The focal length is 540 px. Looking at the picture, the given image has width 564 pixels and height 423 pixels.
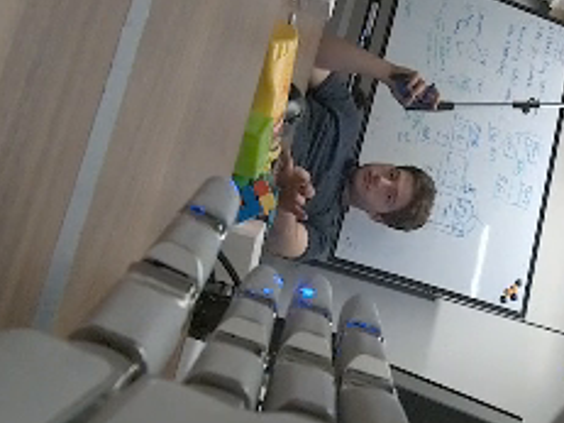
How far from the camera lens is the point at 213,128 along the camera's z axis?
444 millimetres

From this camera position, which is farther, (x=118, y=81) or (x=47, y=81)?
(x=118, y=81)

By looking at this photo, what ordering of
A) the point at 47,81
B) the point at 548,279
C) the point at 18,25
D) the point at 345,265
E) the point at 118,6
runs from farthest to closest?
the point at 548,279 > the point at 345,265 > the point at 118,6 > the point at 47,81 > the point at 18,25

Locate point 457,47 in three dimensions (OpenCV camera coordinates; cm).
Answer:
(70.6, -59.8, 213.4)

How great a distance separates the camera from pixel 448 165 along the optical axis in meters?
2.03

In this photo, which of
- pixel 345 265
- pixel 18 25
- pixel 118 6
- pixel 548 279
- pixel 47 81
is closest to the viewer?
pixel 18 25

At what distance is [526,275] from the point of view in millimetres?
1930

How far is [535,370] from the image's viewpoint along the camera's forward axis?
211.1 cm

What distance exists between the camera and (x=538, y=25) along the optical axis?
2153mm

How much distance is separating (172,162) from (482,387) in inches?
82.78

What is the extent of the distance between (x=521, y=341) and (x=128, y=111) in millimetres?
2226

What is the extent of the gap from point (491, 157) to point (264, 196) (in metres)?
1.56

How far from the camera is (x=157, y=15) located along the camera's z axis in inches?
11.99

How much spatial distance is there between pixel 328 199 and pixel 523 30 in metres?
1.17

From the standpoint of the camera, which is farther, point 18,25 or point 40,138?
point 40,138

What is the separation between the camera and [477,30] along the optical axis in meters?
2.15

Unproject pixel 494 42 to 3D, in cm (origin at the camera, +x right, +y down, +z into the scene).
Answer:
(86.1, -62.8, 213.5)

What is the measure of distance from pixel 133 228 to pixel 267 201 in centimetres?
41.5

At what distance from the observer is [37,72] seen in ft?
0.72

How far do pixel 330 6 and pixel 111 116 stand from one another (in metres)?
0.79

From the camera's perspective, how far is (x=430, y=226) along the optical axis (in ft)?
6.52

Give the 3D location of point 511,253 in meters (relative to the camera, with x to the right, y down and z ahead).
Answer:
(0.885, 0.142, 1.951)

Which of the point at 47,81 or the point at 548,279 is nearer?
the point at 47,81
